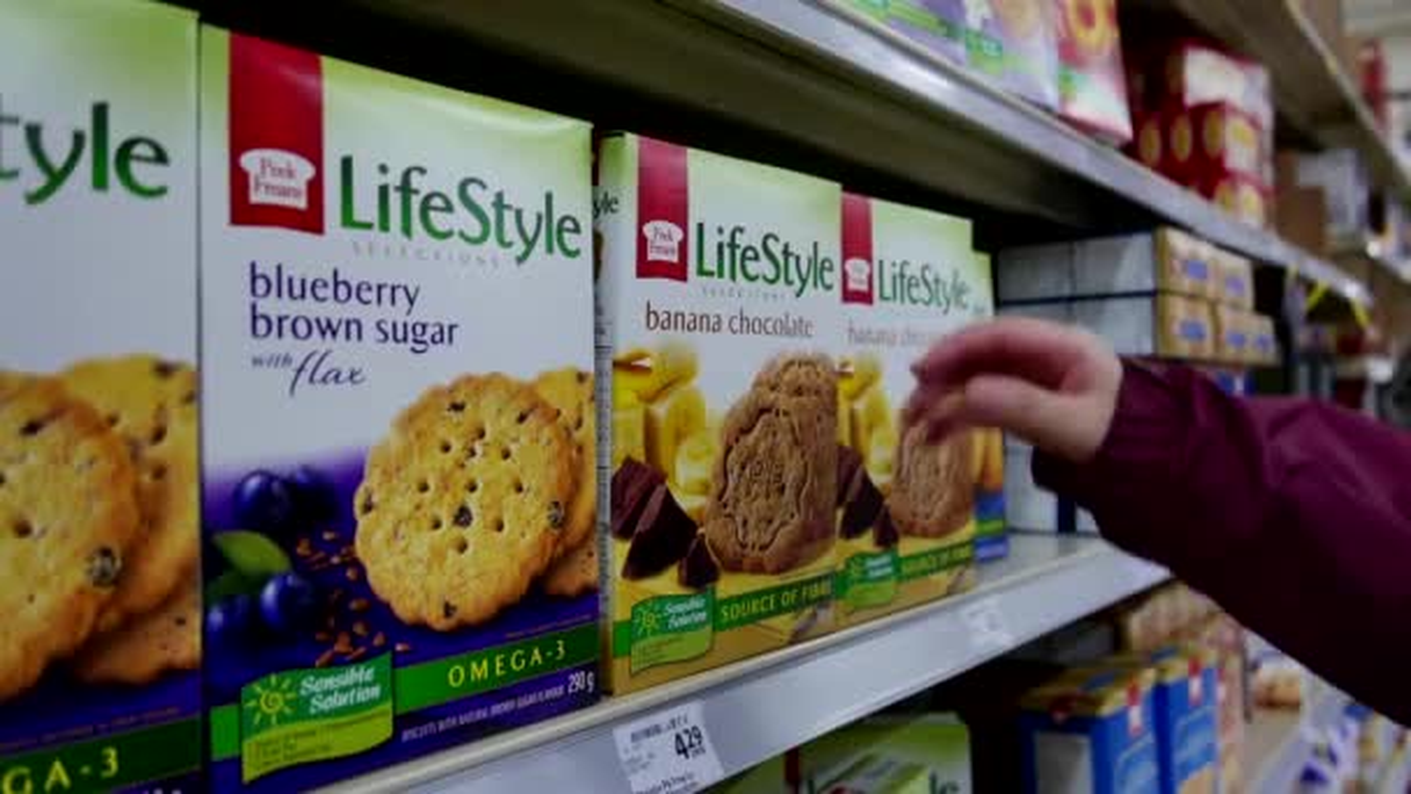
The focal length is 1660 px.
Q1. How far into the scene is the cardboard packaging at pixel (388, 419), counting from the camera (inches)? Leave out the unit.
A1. 18.5

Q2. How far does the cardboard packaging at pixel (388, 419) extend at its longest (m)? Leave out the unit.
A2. 0.195

